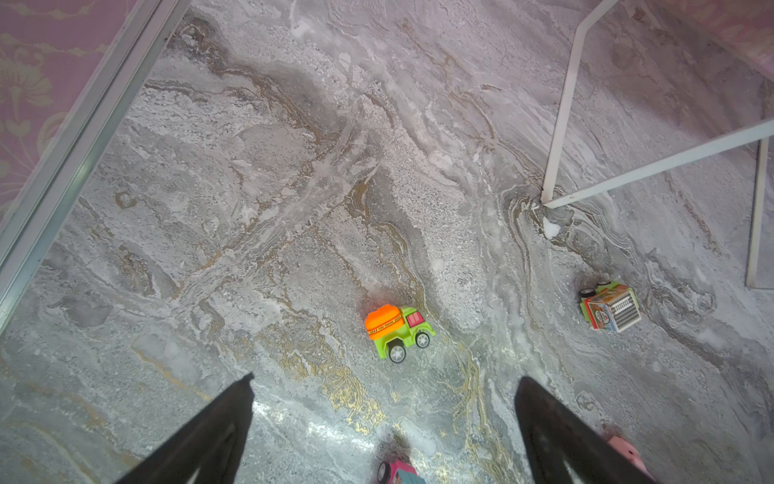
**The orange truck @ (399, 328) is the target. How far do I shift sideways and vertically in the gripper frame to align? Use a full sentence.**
Aligning the claw with the orange truck @ (399, 328) in the gripper frame takes 1.2 cm right and 6.7 cm down.

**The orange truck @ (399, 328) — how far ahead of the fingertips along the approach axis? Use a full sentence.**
To be level with the orange truck @ (399, 328), the gripper must still advance 9.7 cm.

